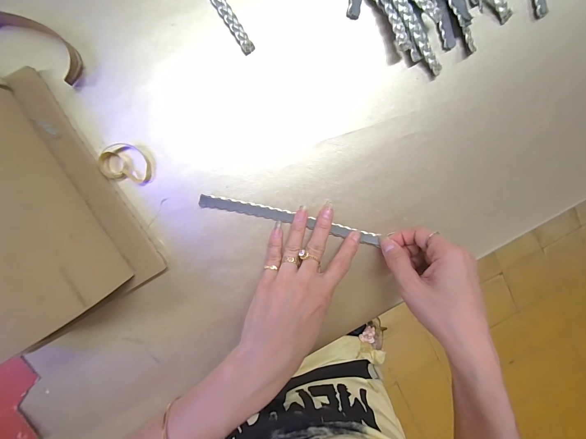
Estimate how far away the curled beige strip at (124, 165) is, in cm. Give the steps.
Opposite edges: (97, 163), (153, 163)
True size ~ 5.2 cm
Size in the image = 153 - 97 = 56 px
Focal length ~ 280 px
Distance = focal length * true size / size in the image = 280 * 5.2 / 56 = 26.0 cm
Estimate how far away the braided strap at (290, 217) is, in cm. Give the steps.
Opposite edges: (199, 199), (380, 239)
True size ~ 18.8 cm
Size in the image = sqrt((380 - 199)**2 + (239 - 199)**2) = 185 px
Distance = focal length * true size / size in the image = 280 * 18.8 / 185 = 28.5 cm
